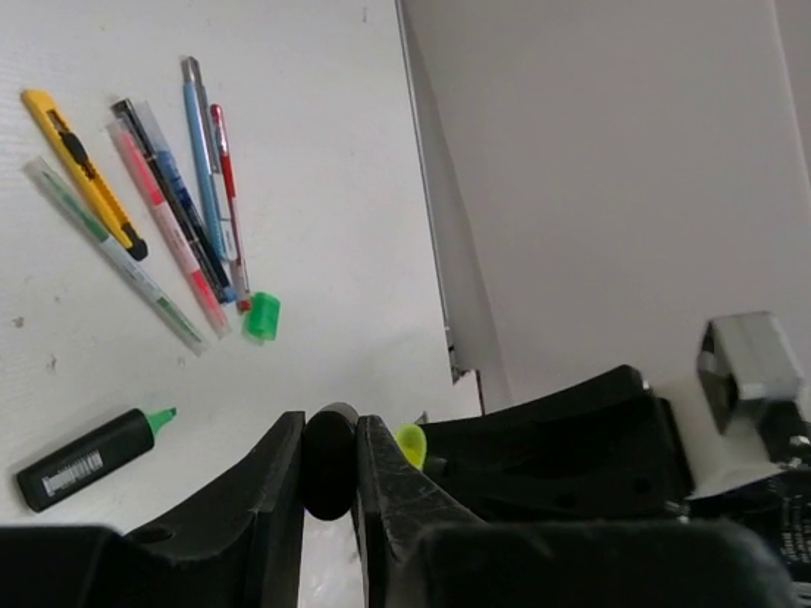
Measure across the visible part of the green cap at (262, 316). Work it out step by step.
Real span ≈ 3.6 cm
Opposite edges: (259, 340), (265, 293)
Span in pixels = √((265 - 259)² + (340 - 293)²) = 47 px
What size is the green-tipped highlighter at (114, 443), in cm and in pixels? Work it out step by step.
Real span ≈ 9.8 cm
Opposite edges: (24, 495), (175, 410)
Span in pixels = √((175 - 24)² + (495 - 410)²) = 173 px
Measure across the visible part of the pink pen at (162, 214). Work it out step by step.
Real span ≈ 15.2 cm
Opposite edges: (114, 122), (225, 334)
Span in pixels = √((225 - 114)² + (334 - 122)²) = 239 px
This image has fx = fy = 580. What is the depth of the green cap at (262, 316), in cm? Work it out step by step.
Distance = focal length · real span / span in pixels = 580 · 3.6 / 47 = 44.4 cm
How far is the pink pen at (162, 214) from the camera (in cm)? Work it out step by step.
Distance = focal length · real span / span in pixels = 580 · 15.2 / 239 = 36.9 cm
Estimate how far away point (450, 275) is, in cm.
86.3
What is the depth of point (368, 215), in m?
0.622
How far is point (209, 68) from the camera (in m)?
0.419
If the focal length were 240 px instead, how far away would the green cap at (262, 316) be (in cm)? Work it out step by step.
Distance = focal length · real span / span in pixels = 240 · 3.6 / 47 = 18.4 cm
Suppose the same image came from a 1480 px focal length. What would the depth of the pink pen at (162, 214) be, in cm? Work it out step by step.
Distance = focal length · real span / span in pixels = 1480 · 15.2 / 239 = 94.1 cm
